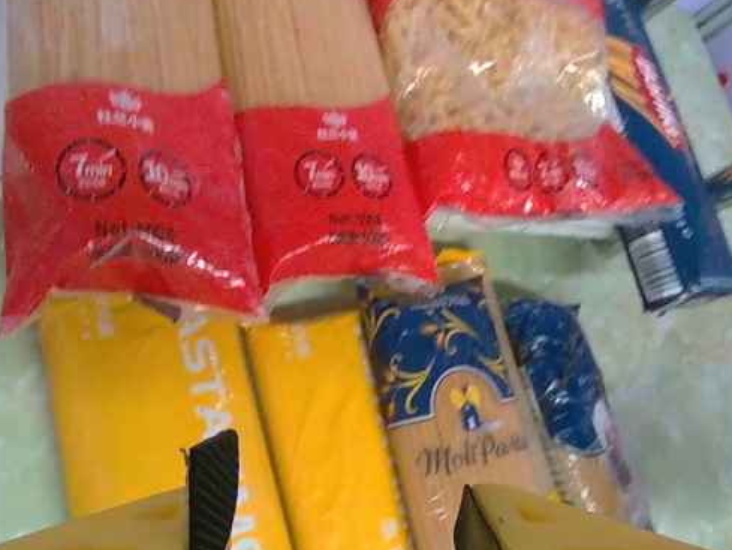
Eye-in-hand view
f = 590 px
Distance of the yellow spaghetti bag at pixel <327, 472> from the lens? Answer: 269 mm.
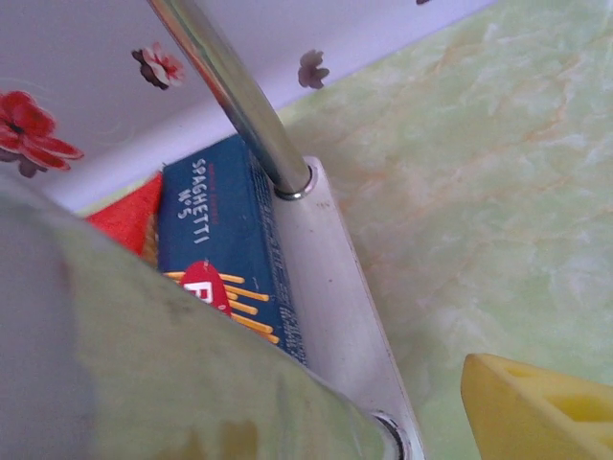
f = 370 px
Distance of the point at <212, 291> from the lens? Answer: 179 mm.
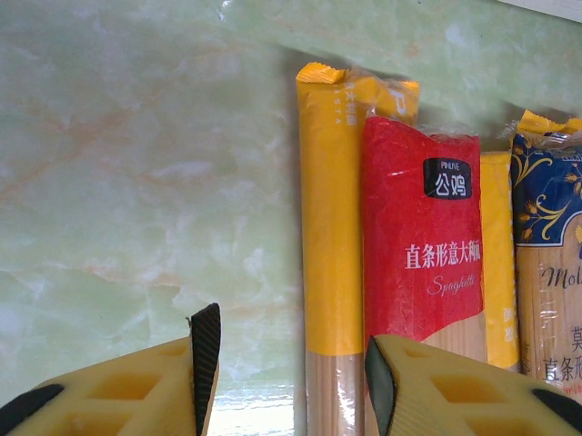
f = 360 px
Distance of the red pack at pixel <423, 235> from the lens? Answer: 175 mm.
